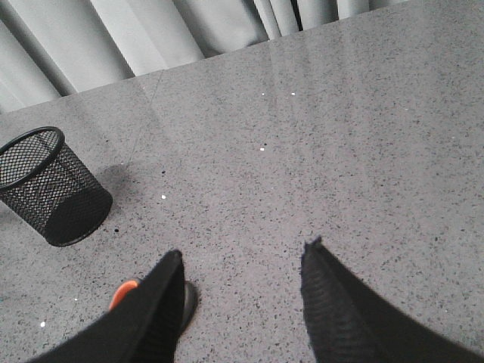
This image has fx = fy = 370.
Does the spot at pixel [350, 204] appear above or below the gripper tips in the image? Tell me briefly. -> In the image, the spot at pixel [350, 204] is above the gripper tips.
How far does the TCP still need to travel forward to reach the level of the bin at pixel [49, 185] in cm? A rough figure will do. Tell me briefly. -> 23cm.
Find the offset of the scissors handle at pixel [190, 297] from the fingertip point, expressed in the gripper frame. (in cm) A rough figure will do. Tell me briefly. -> The fingertips need to go 4cm left, 13cm down and 15cm forward.
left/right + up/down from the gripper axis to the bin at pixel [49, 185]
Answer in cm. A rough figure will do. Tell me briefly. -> The gripper should go 18cm left and 6cm down.
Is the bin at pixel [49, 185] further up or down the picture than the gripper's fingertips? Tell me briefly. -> In the picture, the bin at pixel [49, 185] appears further up.
